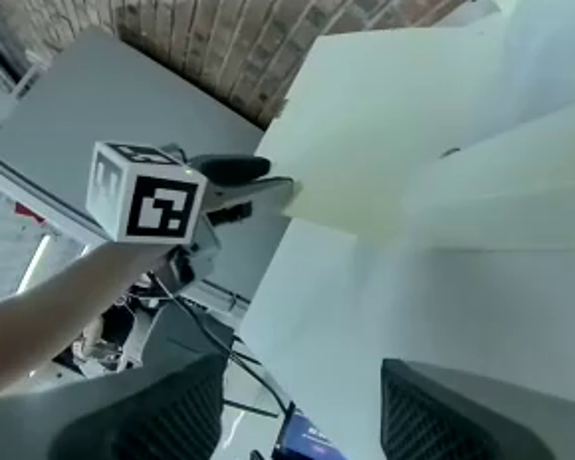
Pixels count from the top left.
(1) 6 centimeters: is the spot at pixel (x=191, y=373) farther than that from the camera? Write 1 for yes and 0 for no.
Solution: 1
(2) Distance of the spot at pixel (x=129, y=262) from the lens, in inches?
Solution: 10.4 inches or so.
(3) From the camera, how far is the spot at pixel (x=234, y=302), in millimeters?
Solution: Close to 851 millimeters.
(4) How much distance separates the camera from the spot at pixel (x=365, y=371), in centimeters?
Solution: The camera is 22.2 centimeters from the spot at pixel (x=365, y=371).
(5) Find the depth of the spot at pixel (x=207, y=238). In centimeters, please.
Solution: It's 27.9 centimeters away.
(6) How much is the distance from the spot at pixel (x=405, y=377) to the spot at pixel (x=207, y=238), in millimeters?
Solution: ~232 millimeters
